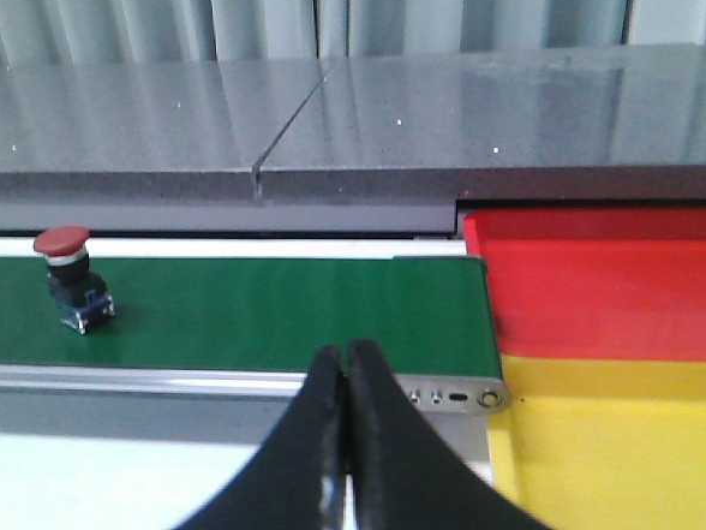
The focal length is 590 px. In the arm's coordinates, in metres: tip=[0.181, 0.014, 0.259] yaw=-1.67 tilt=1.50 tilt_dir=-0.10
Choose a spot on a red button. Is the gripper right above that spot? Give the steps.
Red button: at (64, 240)
Spot straight below the gripper: below the image
Error right in the image ≈ -0.216 m
Error up in the image ≈ 0.299 m
Image right, in the arm's axes = (cos(yaw), sin(yaw)) = (cos(-1.67), sin(-1.67)) = (-0.099, -0.995)
Image up, in the arm's axes = (-sin(yaw), cos(yaw)) = (0.995, -0.099)
Move = error right · image right + error up · image up = -0.216 · (-0.099, -0.995) + 0.299 · (0.995, -0.099) = (0.319, 0.185) m
Target = tip + move = (0.181, 0.014) + (0.319, 0.185) = (0.500, 0.199) m
Distance to move = √(0.319² + 0.185²) = 0.369 m
Lined up (within 0.02 m)? 0.369 ≥ 0.02, so no
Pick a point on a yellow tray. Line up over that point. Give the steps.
Yellow tray: at (603, 445)
Spot straight below the gripper: below the image
Error right in the image ≈ 0.151 m
Error up in the image ≈ 0.215 m
Image right, in the arm's axes = (cos(yaw), sin(yaw)) = (cos(-1.67), sin(-1.67)) = (-0.099, -0.995)
Image up, in the arm's axes = (-sin(yaw), cos(yaw)) = (0.995, -0.099)
Move = error right · image right + error up · image up = 0.151 · (-0.099, -0.995) + 0.215 · (0.995, -0.099) = (0.199, -0.172) m
Target = tip + move = (0.181, 0.014) + (0.199, -0.172) = (0.380, -0.158) m
Distance to move = √(0.199² + (-0.172)²) = 0.263 m
Already lined up (within 0.02 m)? 0.263 ≥ 0.02, so no
